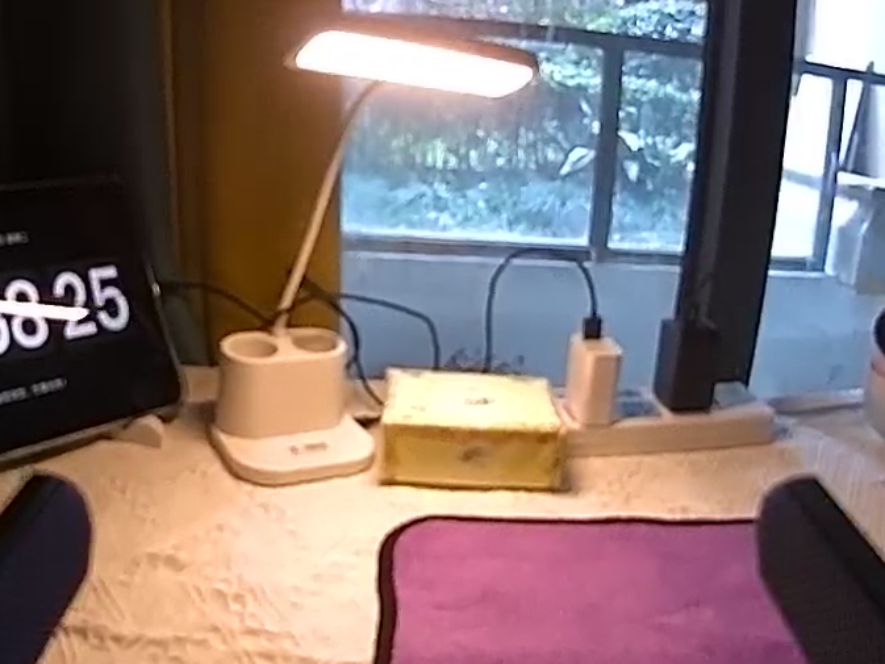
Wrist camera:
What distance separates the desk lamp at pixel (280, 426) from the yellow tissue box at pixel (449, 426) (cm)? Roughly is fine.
12
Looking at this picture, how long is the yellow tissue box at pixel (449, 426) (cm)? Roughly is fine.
12
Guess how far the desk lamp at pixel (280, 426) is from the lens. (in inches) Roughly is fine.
21
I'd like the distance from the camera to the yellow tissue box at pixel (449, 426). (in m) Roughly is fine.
0.50
